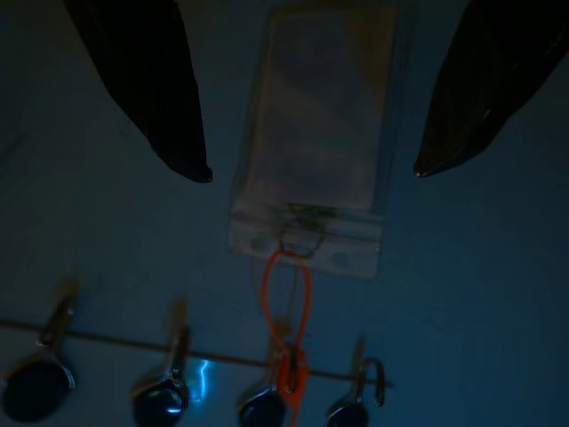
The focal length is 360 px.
Depth estimate for pixel column 477, row 99, please.
=> 2.9 inches
Identify whichever of pixel column 468, row 149 and pixel column 186, row 414 lies farther from the camera.
=> Pixel column 186, row 414
Find the distance between pixel column 392, row 59 and the camera.
=> 5.3 inches
How far from pixel column 186, row 414 is pixel column 468, row 149?
=> 5.6 inches
How far does pixel column 302, row 327 lie from the point of view of this shot?
=> 5.6 inches
Along the optical axis, what's the offset from pixel column 467, row 124 to pixel column 305, row 262?
=> 2.6 inches
